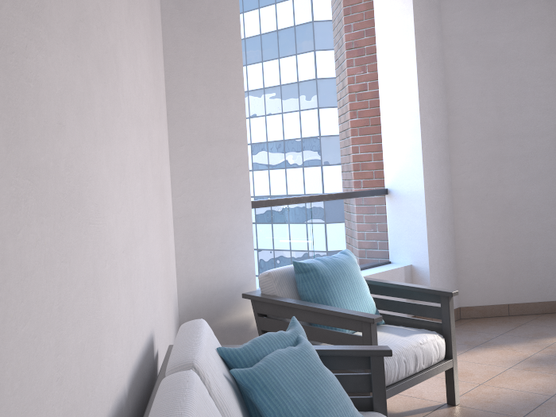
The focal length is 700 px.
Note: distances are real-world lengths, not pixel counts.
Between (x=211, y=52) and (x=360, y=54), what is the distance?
7.44 feet

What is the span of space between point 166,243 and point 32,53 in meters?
2.10

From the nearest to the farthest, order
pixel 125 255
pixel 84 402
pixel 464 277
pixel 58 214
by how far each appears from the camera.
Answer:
pixel 58 214 → pixel 84 402 → pixel 125 255 → pixel 464 277

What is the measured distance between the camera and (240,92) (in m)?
3.95

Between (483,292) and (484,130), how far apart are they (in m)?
1.32

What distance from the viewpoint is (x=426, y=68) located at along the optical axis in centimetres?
555

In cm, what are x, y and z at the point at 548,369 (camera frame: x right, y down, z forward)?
(161, 96, 433)

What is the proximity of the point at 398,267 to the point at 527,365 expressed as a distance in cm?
131

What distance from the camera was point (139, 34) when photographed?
252cm

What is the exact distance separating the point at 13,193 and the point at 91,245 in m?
0.53

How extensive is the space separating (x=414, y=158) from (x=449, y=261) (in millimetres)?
904

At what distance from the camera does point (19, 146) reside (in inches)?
38.5

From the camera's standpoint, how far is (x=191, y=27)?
368 centimetres

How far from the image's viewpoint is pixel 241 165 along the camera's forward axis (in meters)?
3.95

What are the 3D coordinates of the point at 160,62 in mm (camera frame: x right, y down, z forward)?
(-568, -709, 3366)

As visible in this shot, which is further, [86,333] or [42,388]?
[86,333]

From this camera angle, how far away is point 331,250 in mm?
5149

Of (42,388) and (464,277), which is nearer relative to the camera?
(42,388)

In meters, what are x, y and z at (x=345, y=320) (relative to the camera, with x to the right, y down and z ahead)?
(0.31, 0.51, 3.28)

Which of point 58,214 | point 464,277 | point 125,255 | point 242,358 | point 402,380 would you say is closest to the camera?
point 58,214

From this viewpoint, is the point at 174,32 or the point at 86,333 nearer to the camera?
the point at 86,333

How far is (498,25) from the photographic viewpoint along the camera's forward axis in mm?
5793

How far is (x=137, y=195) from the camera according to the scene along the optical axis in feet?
7.29
